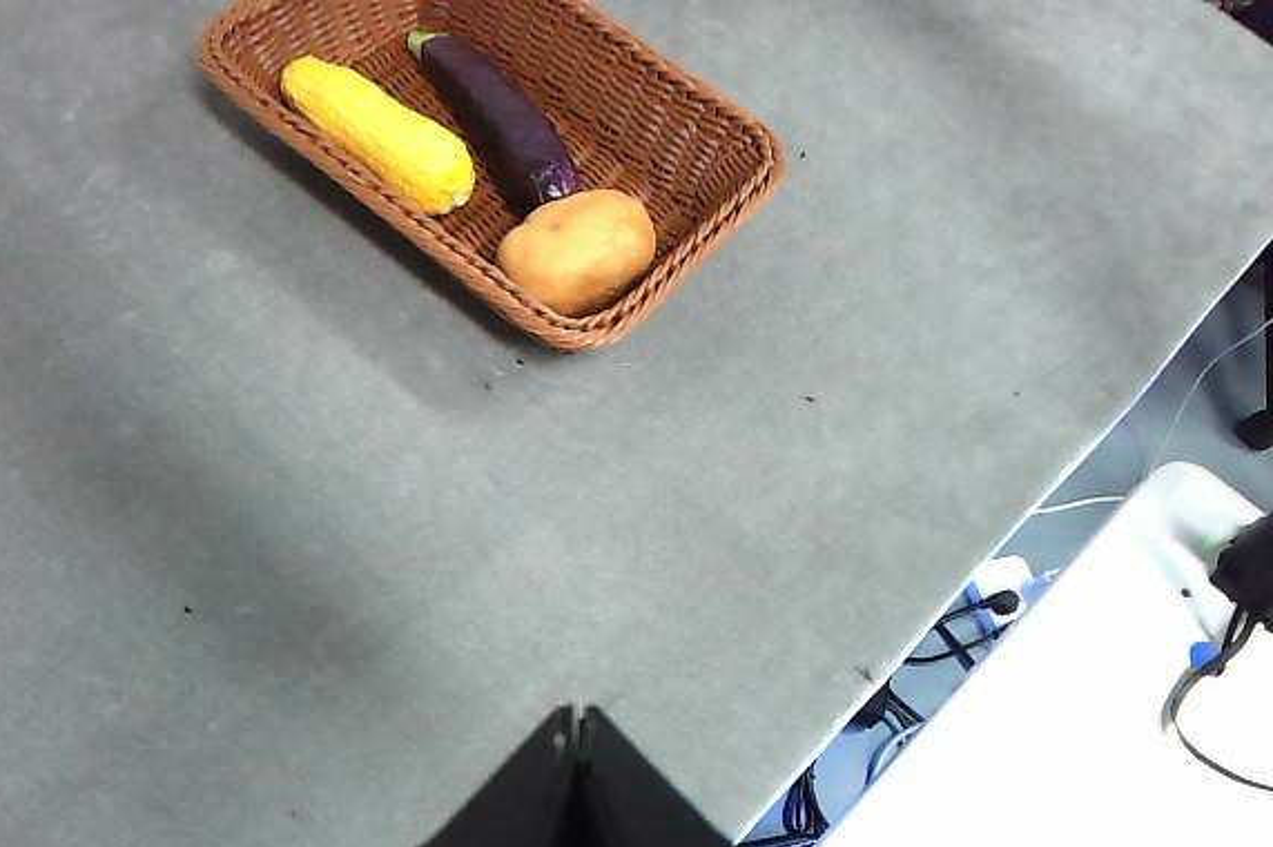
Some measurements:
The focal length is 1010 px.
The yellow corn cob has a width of 4 cm.
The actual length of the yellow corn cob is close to 12 cm.
